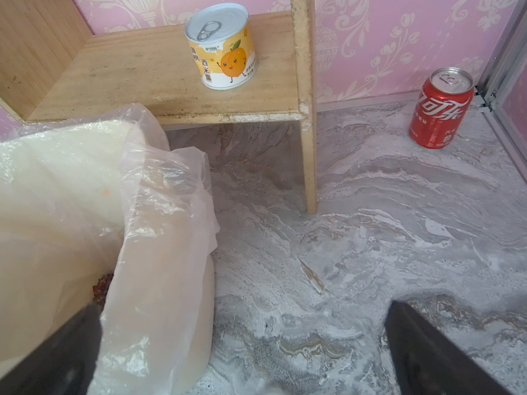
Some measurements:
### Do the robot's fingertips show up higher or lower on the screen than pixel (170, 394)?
higher

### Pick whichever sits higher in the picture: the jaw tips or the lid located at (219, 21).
the lid located at (219, 21)

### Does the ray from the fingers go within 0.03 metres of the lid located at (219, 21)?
no

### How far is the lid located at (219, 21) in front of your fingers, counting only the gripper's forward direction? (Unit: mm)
around 296 millimetres

